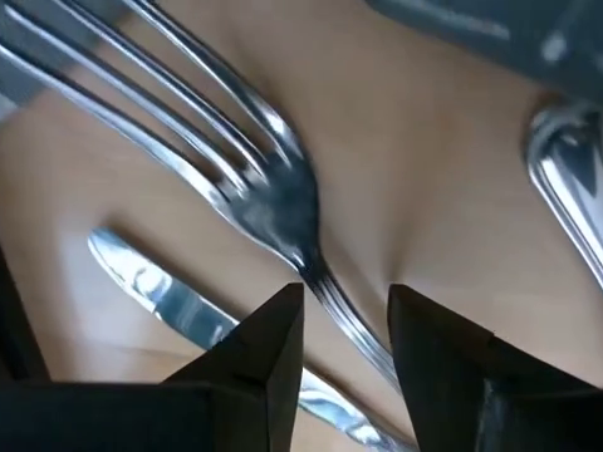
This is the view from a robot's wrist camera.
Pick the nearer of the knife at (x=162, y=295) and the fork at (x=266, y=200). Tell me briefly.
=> The fork, it seems.
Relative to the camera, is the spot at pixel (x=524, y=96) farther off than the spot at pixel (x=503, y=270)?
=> Nope.
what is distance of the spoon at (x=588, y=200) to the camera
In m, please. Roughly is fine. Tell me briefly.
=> About 0.09 metres.
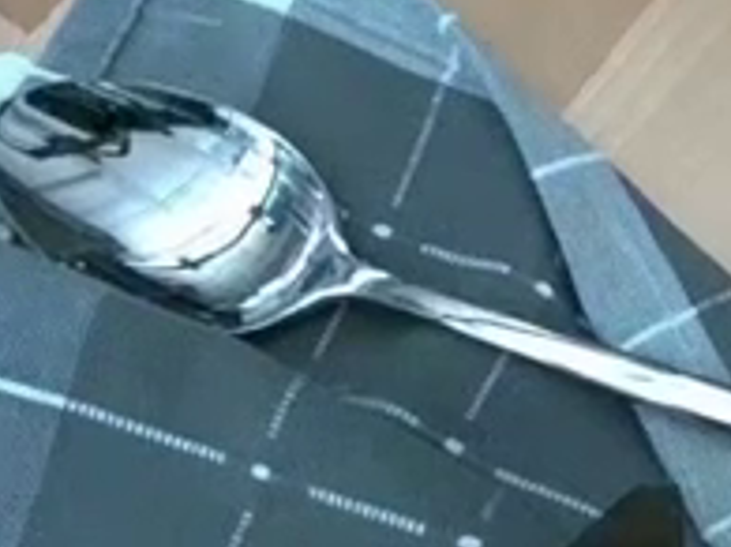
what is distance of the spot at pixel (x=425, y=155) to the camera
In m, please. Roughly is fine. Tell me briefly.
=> About 0.22 metres.
